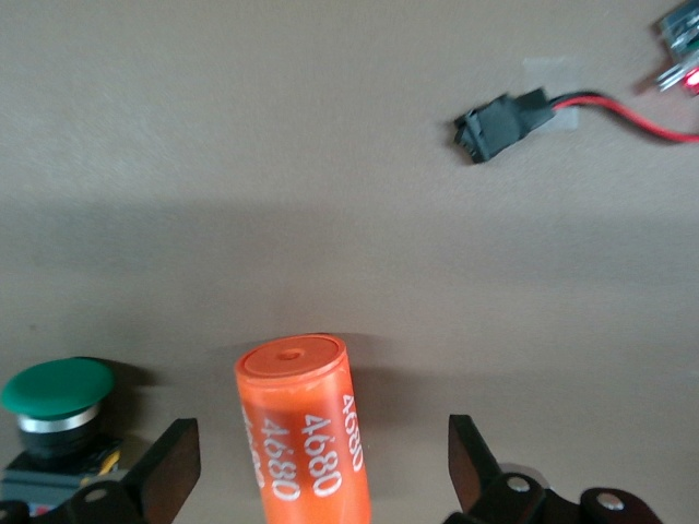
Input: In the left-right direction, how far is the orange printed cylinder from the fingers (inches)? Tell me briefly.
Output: 0.3 inches left, roughly.
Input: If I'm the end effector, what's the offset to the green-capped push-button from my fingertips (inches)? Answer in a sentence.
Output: Head 4.4 inches left, 0.1 inches up and 0.4 inches forward.
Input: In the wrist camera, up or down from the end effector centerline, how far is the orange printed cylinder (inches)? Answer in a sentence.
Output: Shift 0.2 inches up to line up.
